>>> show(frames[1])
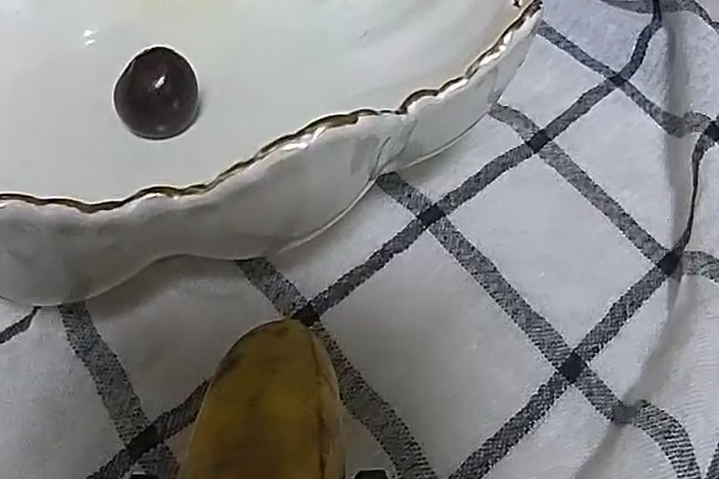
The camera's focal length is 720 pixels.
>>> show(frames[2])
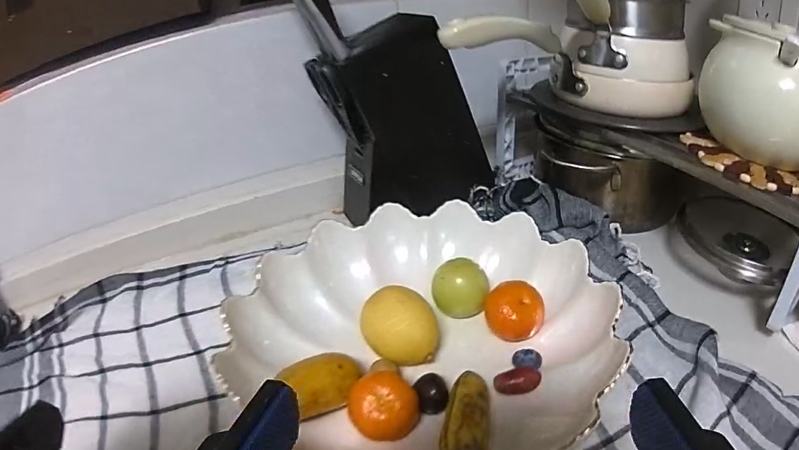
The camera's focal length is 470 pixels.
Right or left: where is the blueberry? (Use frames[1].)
left
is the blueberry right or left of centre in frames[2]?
right
